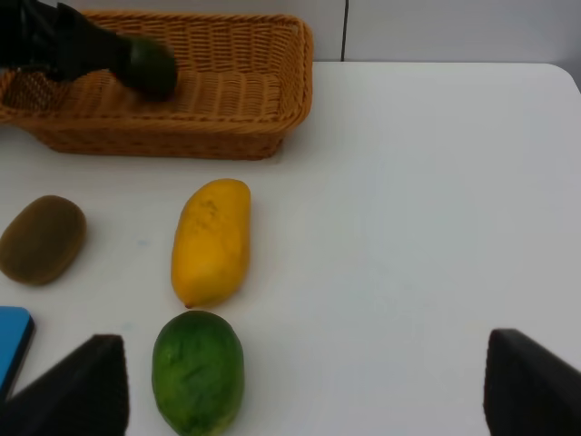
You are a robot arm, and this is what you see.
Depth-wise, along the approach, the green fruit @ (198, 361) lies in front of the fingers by 17.2 cm.
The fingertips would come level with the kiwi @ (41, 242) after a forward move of 29.0 cm.
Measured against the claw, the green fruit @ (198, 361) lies left.
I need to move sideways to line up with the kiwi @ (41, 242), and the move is 19.5 cm left.
